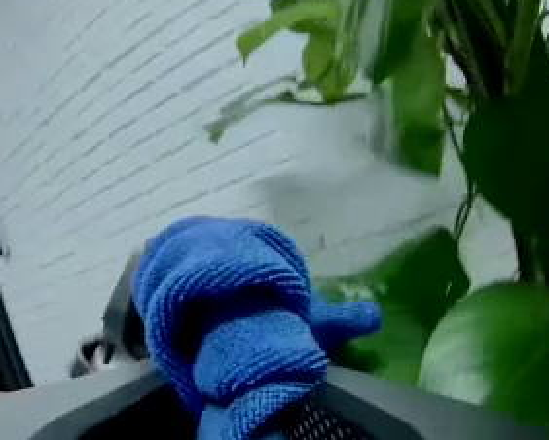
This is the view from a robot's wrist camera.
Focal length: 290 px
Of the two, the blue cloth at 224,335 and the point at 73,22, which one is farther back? the point at 73,22
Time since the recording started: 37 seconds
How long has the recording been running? 37 seconds
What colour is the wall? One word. White
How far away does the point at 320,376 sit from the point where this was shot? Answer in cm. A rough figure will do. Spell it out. eight centimetres
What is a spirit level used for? It is used to check whether a surface is level or upright.
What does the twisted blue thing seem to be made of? It seems to be made of soft, ribbed fabric.
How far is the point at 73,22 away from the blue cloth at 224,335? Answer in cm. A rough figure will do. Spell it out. one hundred seventeen centimetres
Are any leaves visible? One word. Yes
